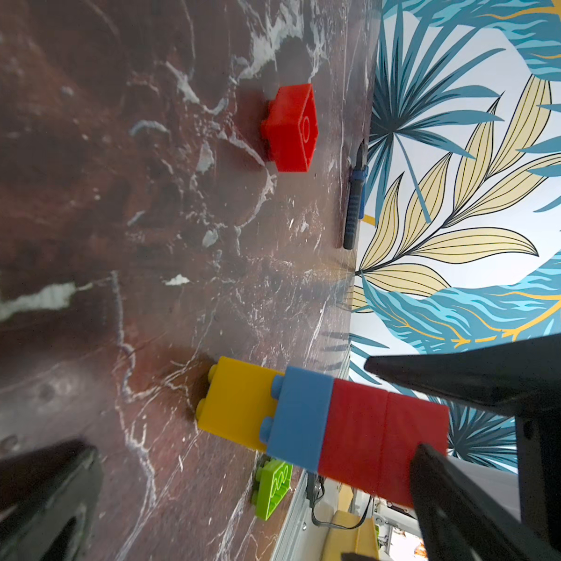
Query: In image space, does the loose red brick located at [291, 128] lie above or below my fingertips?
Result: above
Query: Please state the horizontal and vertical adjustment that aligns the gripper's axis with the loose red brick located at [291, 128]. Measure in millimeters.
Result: 19 mm to the right and 79 mm up
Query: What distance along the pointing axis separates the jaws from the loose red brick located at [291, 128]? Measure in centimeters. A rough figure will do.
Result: about 12 cm
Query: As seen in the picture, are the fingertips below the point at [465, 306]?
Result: yes
